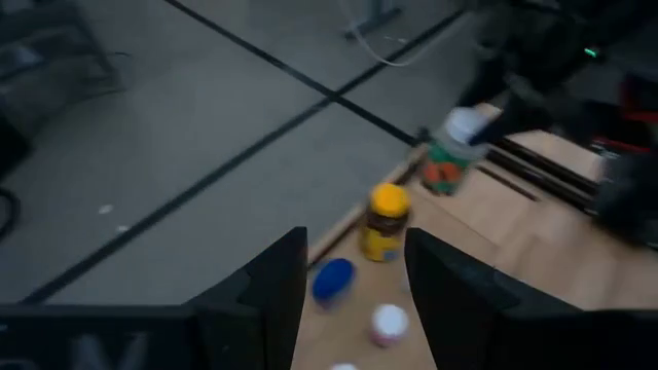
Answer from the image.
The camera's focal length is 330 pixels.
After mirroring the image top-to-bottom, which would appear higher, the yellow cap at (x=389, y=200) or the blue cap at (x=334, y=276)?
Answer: the blue cap
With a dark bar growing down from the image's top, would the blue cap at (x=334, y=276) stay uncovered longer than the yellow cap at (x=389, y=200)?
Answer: yes
